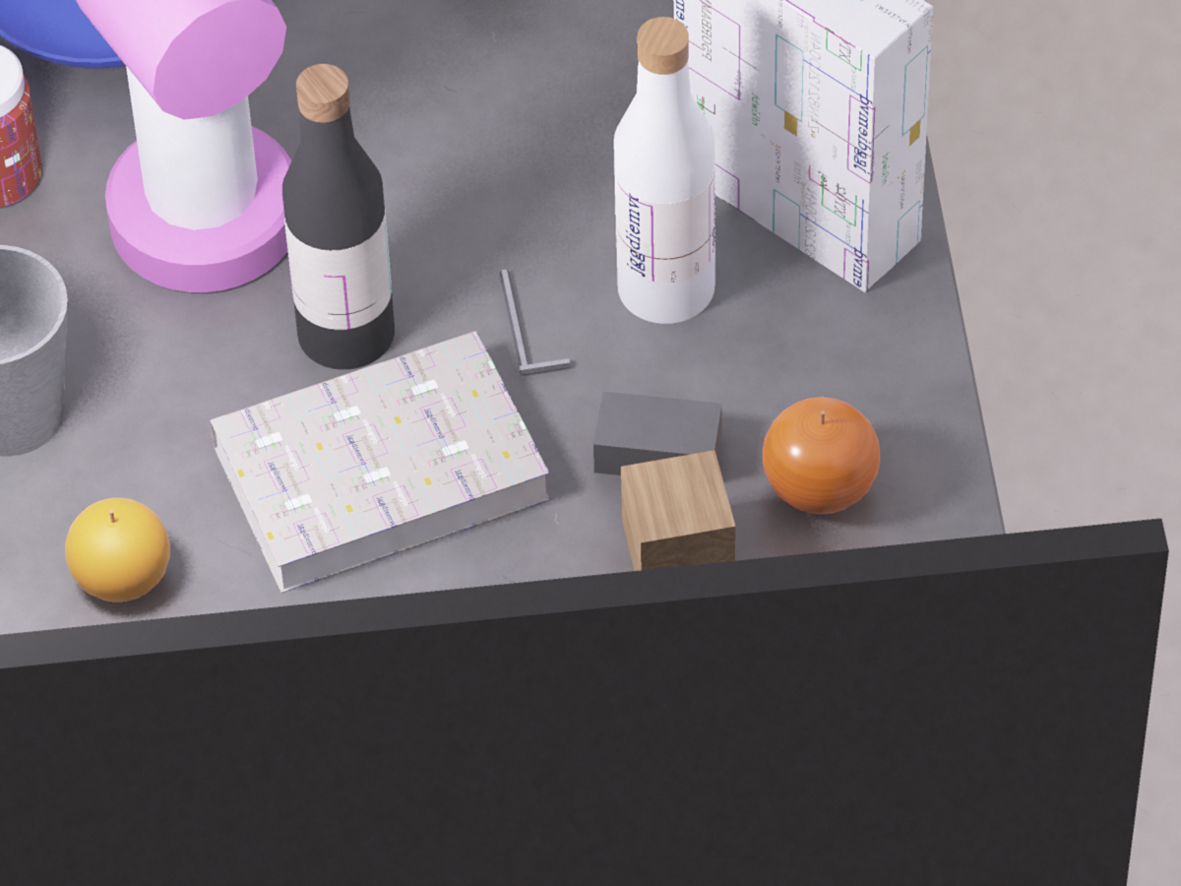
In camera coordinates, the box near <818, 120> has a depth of 2.9 m.
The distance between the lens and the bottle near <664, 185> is 2.9 m.
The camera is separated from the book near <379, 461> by 2.9 m.
